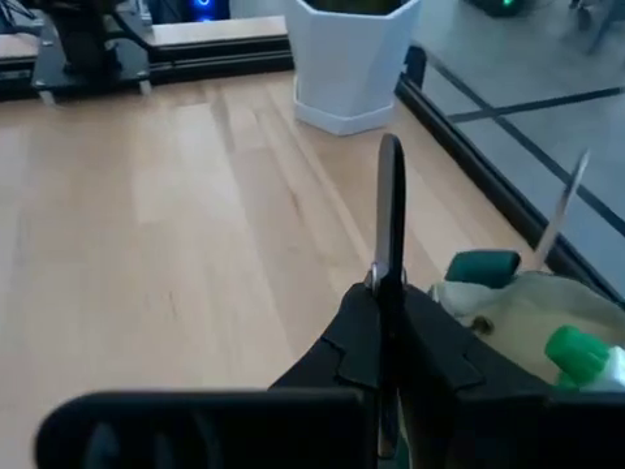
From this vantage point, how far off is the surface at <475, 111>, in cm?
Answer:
213.5 cm
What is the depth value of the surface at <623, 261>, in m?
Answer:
1.469 m
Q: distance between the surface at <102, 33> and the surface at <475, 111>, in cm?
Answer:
200.6 cm
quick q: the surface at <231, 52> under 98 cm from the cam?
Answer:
yes
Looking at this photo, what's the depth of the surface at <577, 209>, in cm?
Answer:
164.8 cm
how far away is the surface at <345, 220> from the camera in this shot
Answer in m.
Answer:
0.397 m
